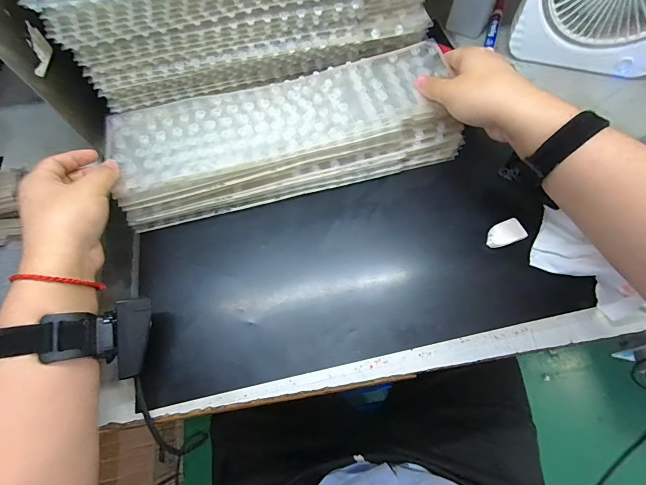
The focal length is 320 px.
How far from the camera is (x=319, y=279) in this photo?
345 mm

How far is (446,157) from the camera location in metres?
0.406

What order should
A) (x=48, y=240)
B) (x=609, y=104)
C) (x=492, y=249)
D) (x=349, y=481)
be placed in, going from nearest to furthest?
(x=48, y=240) < (x=492, y=249) < (x=349, y=481) < (x=609, y=104)

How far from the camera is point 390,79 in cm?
38.8

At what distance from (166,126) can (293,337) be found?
284 mm

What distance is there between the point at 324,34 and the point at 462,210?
10.63 inches

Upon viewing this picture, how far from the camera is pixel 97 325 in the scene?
0.903ft

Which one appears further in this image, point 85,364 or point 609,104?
point 609,104

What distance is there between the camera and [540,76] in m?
0.478

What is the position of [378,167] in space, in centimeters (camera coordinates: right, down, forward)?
(6.8, -9.2, 39.1)

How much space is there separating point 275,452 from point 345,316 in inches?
10.55

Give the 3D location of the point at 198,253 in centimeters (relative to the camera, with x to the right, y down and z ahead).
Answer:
(-14.4, 1.3, 37.1)

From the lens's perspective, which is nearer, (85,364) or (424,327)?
(85,364)

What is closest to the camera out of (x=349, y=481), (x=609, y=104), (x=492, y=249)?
(x=492, y=249)

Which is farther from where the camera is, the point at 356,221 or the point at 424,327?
the point at 356,221

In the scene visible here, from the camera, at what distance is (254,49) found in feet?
1.269

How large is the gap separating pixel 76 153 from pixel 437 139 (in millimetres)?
406

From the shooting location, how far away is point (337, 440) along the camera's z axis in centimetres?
45.0

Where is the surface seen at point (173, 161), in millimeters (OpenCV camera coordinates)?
(-166, -90, 356)

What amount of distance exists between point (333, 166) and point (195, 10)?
221mm

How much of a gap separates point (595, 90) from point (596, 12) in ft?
0.322

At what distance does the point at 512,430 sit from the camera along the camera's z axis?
0.469 metres

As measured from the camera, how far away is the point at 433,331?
319 mm
